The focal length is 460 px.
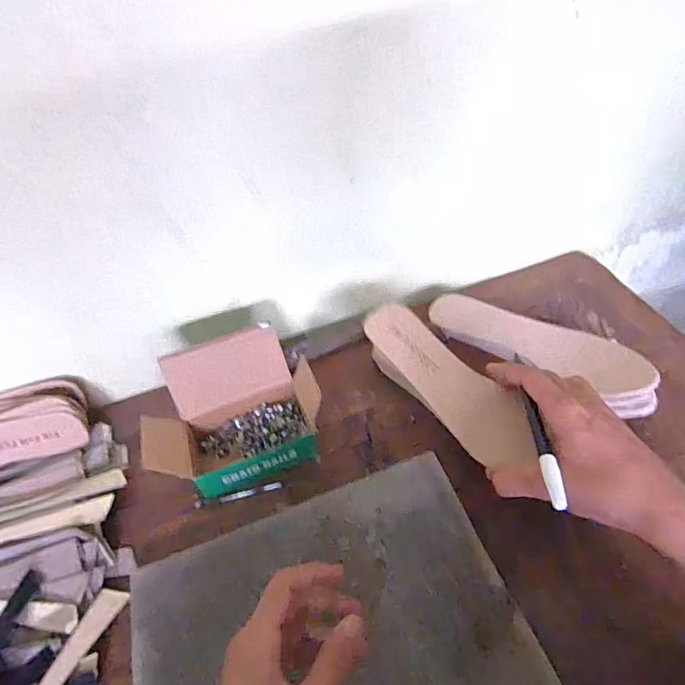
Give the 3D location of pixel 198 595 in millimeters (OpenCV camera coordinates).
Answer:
(-119, 210, 381)

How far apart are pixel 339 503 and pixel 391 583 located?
0.085m

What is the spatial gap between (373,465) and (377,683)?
18.1 cm

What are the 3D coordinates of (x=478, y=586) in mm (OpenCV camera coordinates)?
(110, 196, 370)

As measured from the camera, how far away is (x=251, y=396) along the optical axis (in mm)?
495

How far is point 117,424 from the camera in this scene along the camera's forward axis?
52.9 centimetres

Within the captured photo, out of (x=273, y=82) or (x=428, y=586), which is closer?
(x=428, y=586)

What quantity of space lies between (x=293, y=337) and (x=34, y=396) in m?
0.292

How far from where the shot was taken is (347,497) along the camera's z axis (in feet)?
1.437

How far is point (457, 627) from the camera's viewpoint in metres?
0.352

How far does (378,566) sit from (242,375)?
23.0 centimetres

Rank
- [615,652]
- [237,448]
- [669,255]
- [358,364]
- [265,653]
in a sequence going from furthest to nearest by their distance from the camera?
[669,255] → [358,364] → [237,448] → [615,652] → [265,653]

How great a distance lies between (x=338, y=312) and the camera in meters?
0.588

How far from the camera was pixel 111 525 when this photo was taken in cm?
43.3

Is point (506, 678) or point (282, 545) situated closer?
point (506, 678)

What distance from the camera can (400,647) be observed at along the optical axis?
1.144 feet

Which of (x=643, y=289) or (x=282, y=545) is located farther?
(x=643, y=289)

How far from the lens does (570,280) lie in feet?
2.001

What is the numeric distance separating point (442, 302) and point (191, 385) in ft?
0.998

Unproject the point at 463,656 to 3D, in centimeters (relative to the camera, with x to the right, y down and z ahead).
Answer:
(9.0, 23.3, 34.0)

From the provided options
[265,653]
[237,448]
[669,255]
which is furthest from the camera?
[669,255]

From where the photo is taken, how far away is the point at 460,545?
0.392 meters

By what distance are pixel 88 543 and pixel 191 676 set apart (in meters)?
0.151
